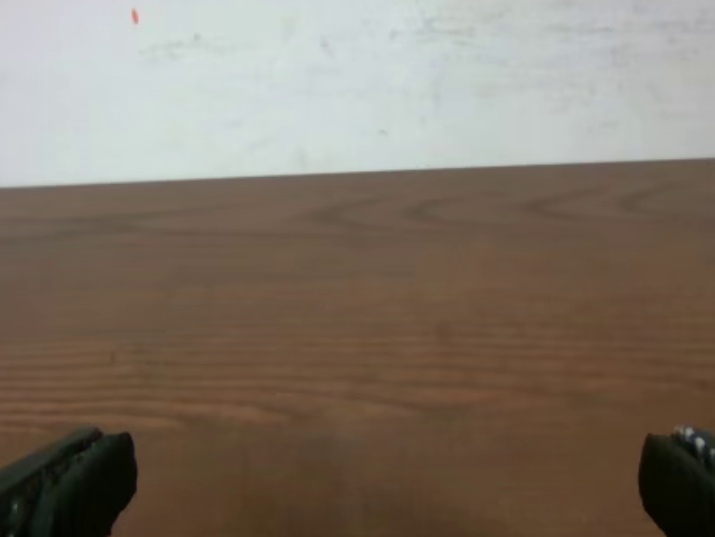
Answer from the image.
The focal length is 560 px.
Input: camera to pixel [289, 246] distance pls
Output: Looks like 0.489 m.
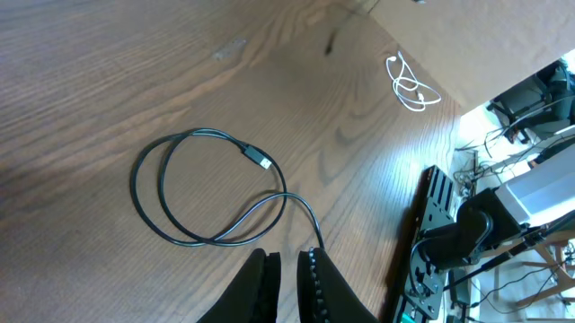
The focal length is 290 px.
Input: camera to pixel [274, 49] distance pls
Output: Looks like 0.539 m.
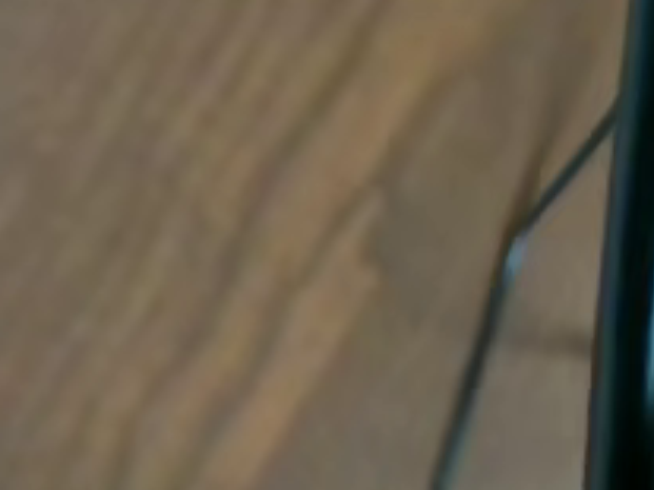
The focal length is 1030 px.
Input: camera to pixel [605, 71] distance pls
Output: Looks like 0.315 m.
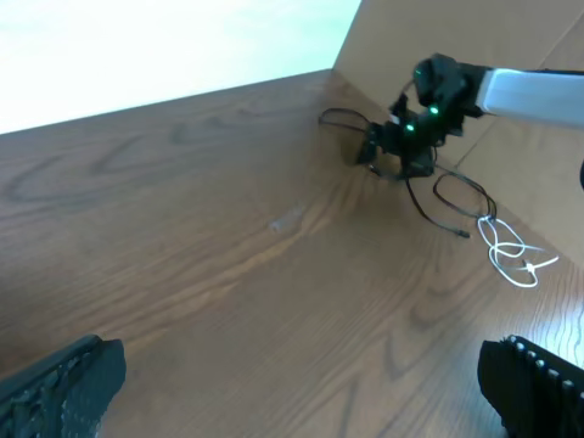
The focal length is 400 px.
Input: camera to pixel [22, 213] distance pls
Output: Looks like 0.462 m.
